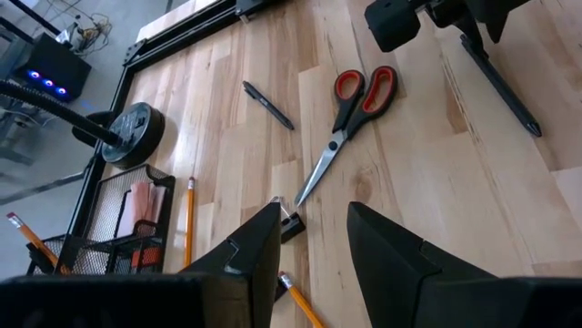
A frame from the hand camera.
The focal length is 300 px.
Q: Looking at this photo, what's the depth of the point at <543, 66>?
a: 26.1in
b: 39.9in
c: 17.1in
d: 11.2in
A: d: 11.2in
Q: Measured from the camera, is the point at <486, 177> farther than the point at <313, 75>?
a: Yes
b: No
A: b: No
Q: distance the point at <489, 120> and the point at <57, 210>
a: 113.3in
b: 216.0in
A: a: 113.3in
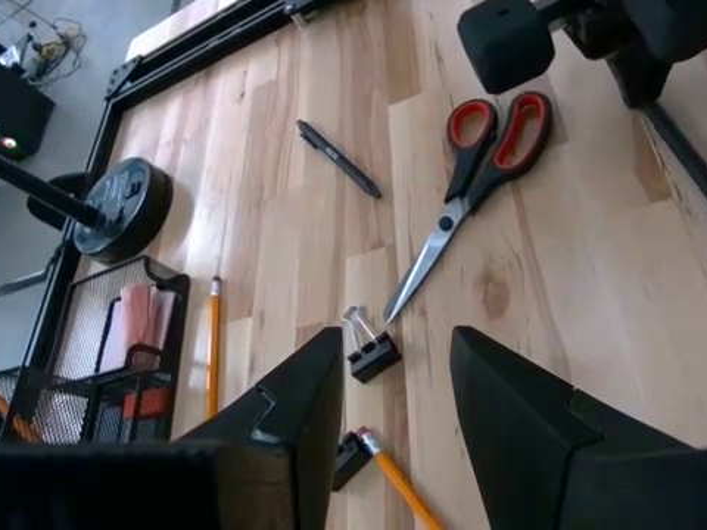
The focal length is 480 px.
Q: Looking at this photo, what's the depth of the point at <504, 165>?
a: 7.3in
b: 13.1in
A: b: 13.1in
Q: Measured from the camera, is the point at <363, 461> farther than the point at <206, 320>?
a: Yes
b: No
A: b: No
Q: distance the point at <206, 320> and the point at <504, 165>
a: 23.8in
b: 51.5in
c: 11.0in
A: c: 11.0in
